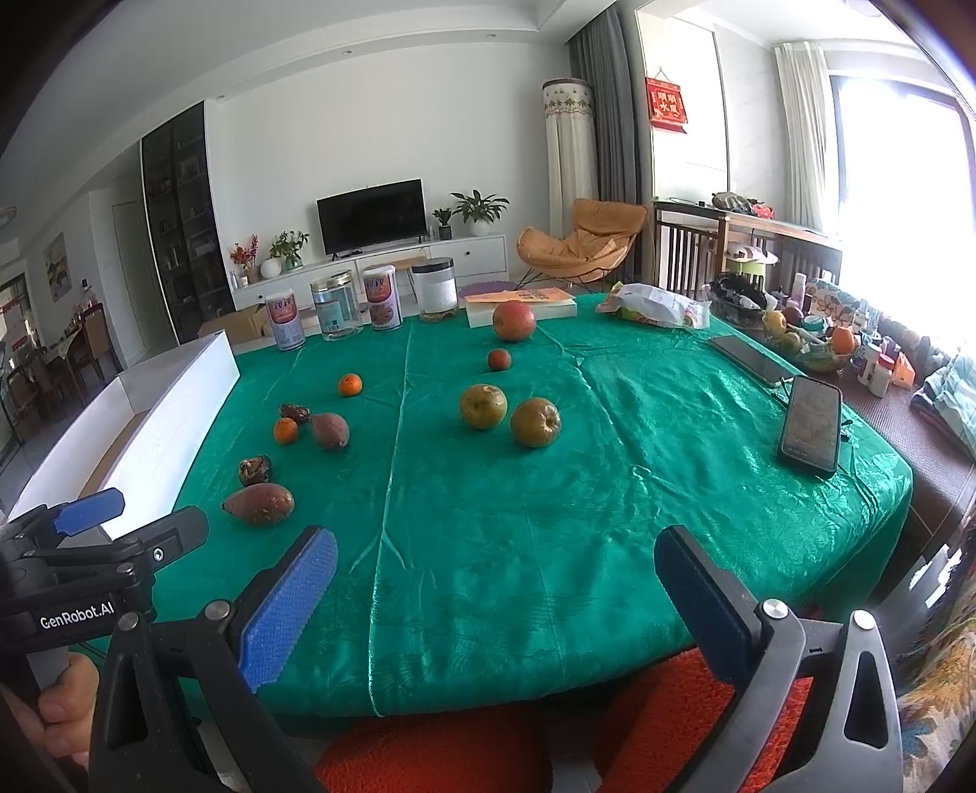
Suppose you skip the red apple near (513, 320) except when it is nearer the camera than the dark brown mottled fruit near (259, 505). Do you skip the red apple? yes
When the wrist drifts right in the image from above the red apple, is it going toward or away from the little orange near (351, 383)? away from
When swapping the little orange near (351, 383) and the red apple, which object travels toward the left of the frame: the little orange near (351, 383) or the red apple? the red apple
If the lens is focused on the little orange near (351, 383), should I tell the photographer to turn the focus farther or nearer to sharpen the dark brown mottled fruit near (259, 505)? nearer
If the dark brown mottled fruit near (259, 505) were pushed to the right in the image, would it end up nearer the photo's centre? yes
